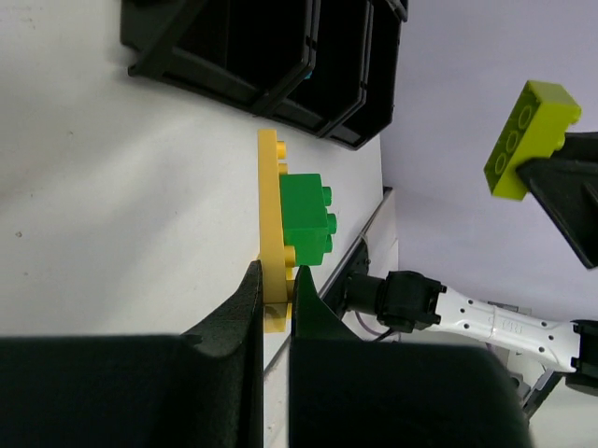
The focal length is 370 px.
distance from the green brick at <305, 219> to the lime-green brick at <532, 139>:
138 millimeters
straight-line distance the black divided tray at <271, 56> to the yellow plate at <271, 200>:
195 millimeters
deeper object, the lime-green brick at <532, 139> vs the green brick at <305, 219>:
the lime-green brick
